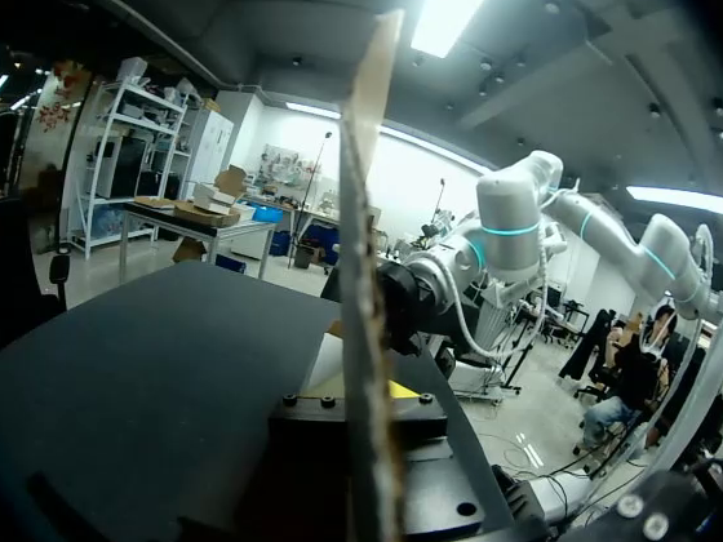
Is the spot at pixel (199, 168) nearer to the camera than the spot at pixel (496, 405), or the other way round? the spot at pixel (496, 405)
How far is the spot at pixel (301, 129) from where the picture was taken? 4.43 metres
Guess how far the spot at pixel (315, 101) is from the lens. 3.82 metres
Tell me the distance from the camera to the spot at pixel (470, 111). 3.23 metres
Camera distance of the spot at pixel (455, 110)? 3.82 metres
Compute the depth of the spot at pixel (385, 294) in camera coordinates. 0.36 metres
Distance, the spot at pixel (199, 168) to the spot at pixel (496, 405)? 4.38 metres
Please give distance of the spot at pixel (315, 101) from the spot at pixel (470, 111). 2.46 metres
